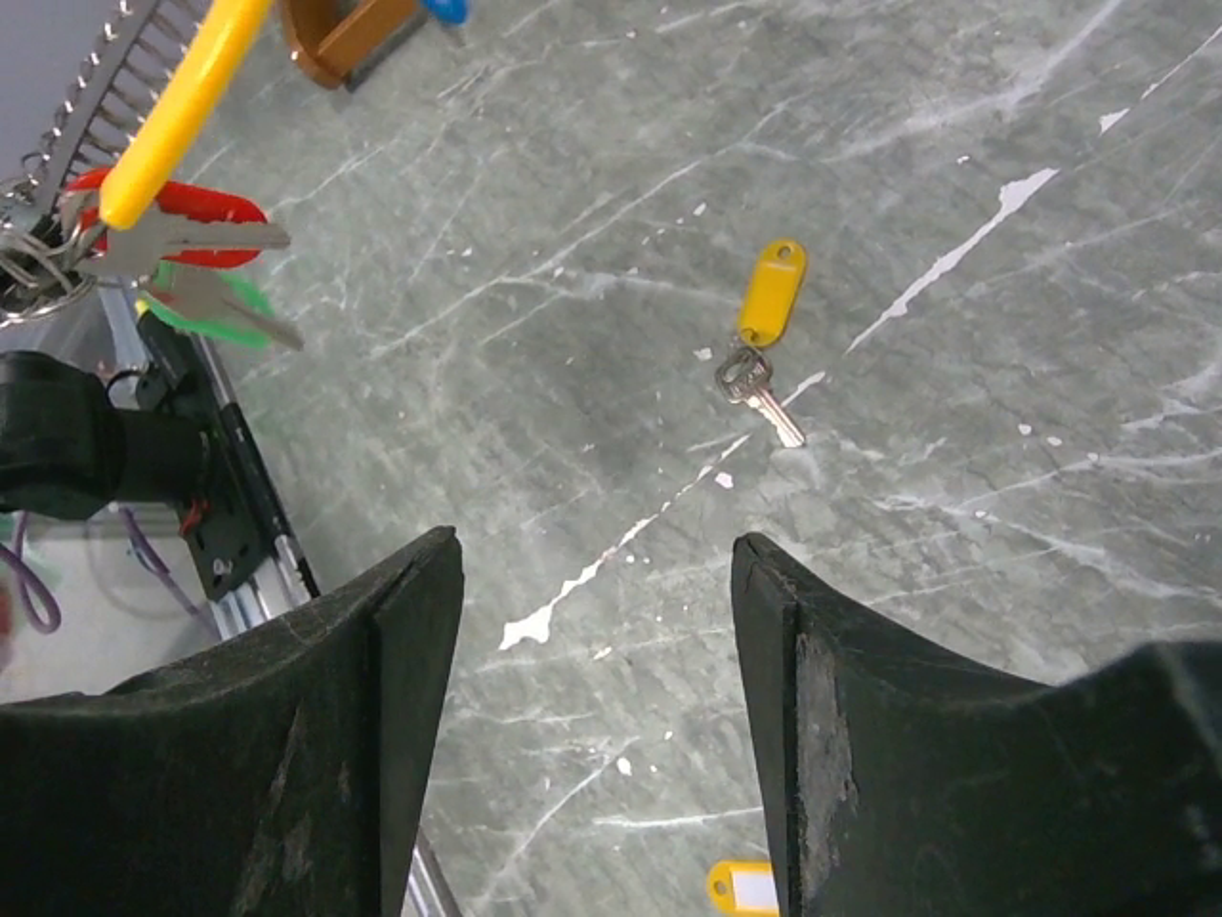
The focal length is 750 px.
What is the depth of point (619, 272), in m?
0.38
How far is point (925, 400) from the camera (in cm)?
29.8
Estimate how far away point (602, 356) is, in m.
0.38
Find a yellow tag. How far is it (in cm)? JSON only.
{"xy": [739, 887], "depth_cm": 31.5}
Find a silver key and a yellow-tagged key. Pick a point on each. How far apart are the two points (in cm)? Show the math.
Silver key: pixel (745, 377), depth ≈ 33.6 cm
Yellow-tagged key: pixel (778, 276), depth ≈ 33.2 cm
Gap across the image ≈ 4.6 cm
Depth gap = 33.6 − 33.2 = 0.4 cm
Total distance = √(gap across the image² + depth gap²) = √(4.6² + 0.4²) = 4.6 cm
